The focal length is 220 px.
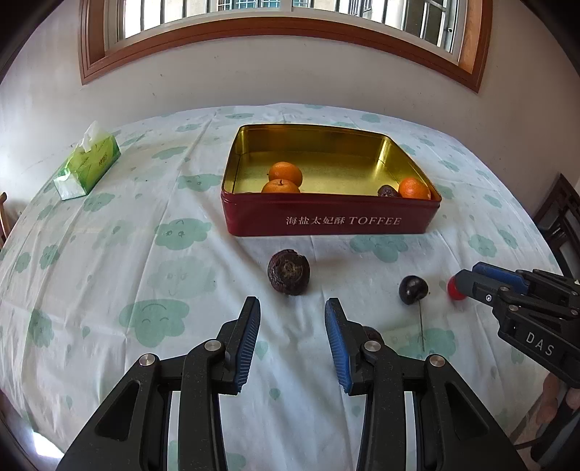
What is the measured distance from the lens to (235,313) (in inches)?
6.57

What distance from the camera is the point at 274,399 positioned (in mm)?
126

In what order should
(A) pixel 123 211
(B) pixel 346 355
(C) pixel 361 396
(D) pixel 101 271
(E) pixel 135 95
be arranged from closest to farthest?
(B) pixel 346 355, (C) pixel 361 396, (D) pixel 101 271, (A) pixel 123 211, (E) pixel 135 95

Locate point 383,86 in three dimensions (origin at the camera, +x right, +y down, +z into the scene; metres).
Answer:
(0.307, -0.533, 0.561)

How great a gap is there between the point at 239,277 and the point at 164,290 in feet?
0.232

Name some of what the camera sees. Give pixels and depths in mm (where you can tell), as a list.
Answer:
- red toffee tin (326, 221): 211 mm
- green tissue box (88, 163)
- small dark fruit (388, 191)
- cloud-printed tablecloth (108, 253): 189 mm

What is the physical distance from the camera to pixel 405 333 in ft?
0.530

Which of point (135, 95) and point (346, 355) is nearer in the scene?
point (346, 355)

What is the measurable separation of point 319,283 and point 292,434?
0.125m

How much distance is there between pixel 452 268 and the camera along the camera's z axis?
8.18 inches

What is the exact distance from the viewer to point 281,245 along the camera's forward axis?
0.213 m

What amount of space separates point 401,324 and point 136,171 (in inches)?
16.86

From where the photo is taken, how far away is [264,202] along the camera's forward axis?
7.42 inches

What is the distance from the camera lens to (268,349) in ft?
0.492

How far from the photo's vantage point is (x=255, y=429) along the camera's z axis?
0.110 meters

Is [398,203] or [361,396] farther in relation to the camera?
[398,203]

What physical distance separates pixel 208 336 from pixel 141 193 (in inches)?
9.08

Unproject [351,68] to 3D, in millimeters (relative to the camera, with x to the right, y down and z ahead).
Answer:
(187, -559, 521)
